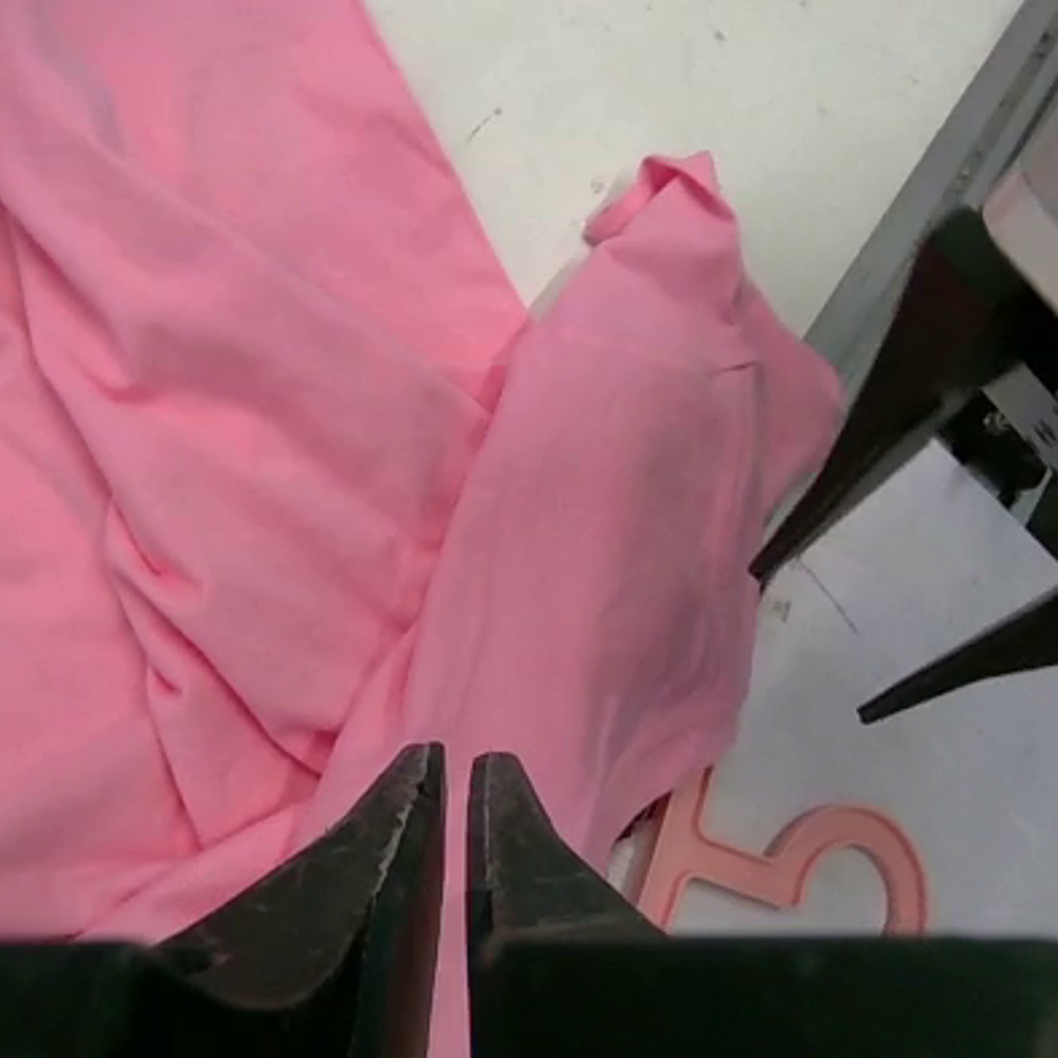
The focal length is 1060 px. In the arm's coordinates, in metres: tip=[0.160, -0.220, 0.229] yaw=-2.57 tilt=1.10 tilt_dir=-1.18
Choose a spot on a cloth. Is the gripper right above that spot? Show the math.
Cloth: pixel (197, 490)
Going straight down, the gripper lands at: (266, 815)
Gap right in the image ≈ -0.029 m
Gap up in the image ≈ 0.107 m
Image right, in the arm's axes = (cos(yaw), sin(yaw)) = (cos(-2.57), sin(-2.57)) = (-0.841, -0.541)
Image up, in the arm's axes = (-sin(yaw), cos(yaw)) = (0.541, -0.841)
Move = gap right × image right + gap up × image up = -0.029 × (-0.841, -0.541) + 0.107 × (0.541, -0.841) = (0.082, -0.074) m
Goal = tip + move = (0.160, -0.220) + (0.082, -0.074) = (0.242, -0.294) m
Length of the move = √(0.082² + (-0.074)²) = 0.110 m
Lined up (within 0.02 m)? 0.110 ≥ 0.02, so no
